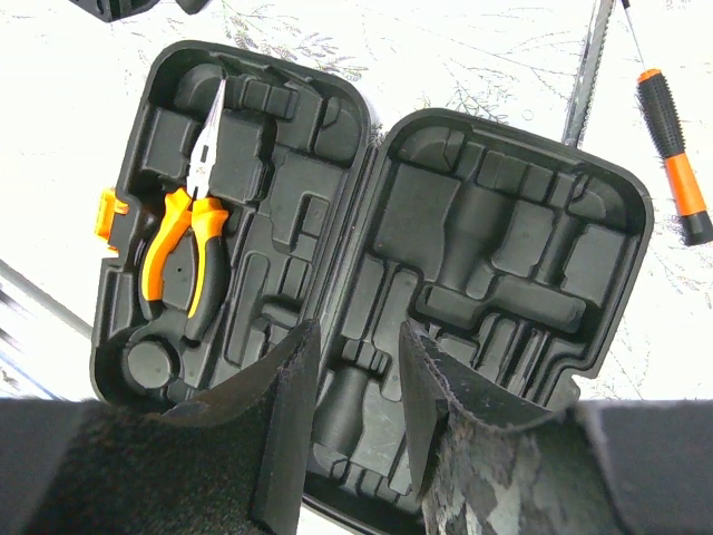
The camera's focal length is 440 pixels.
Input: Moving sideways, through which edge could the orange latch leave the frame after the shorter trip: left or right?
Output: left
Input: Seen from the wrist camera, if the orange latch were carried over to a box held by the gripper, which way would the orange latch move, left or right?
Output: right
